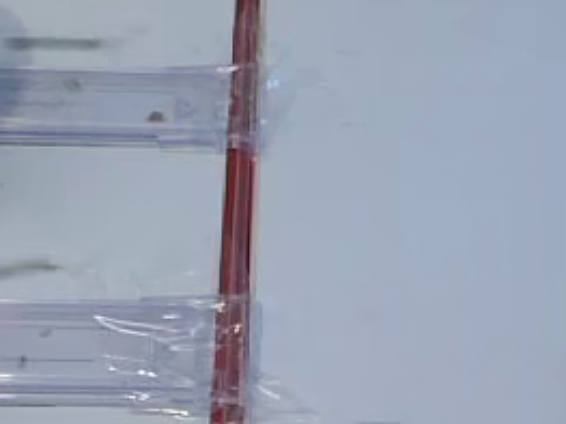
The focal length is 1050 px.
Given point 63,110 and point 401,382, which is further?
point 63,110

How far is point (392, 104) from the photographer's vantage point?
1.321 feet

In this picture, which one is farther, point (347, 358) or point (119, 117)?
point (119, 117)

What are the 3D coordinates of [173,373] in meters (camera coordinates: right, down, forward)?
(-0.034, 0.051, 0.326)

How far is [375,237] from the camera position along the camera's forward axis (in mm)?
362

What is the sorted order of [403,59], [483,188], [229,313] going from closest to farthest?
1. [229,313]
2. [483,188]
3. [403,59]

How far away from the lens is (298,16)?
0.434 m

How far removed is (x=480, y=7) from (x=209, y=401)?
21.3 centimetres

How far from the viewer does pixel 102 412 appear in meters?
0.317

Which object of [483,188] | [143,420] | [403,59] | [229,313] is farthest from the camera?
[403,59]

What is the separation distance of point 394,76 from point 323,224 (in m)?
0.080

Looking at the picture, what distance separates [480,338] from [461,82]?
11.8 cm

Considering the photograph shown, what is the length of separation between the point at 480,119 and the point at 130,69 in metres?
0.136

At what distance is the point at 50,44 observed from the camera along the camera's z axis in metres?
0.422

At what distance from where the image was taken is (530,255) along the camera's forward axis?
0.358 meters

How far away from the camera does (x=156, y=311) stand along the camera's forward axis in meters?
0.341

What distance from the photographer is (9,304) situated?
0.342 m

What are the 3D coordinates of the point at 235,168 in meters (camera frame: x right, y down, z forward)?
(-0.017, -0.016, 0.381)

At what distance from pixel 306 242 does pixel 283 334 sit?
38mm

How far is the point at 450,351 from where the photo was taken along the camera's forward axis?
0.333m

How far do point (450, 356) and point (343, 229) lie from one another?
6.1cm

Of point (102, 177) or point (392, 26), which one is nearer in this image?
point (102, 177)

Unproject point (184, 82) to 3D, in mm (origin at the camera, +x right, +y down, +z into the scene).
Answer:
(-38, -50, 408)
